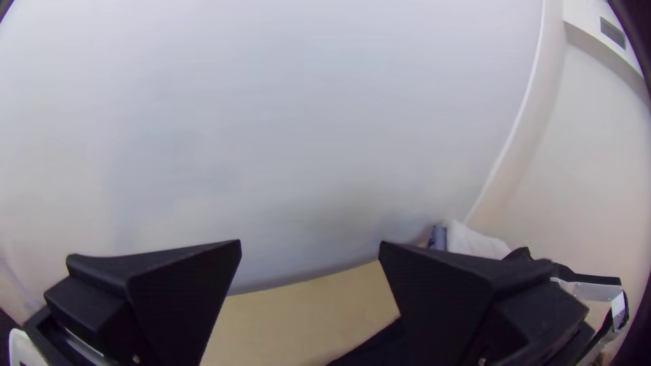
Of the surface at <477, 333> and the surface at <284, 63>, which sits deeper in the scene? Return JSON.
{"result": "surface at <284, 63>"}
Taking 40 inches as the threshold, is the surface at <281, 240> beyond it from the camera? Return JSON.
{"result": false}
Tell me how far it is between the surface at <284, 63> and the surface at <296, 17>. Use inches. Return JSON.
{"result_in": 2.8}
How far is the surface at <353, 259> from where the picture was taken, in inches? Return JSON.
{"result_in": 27.4}
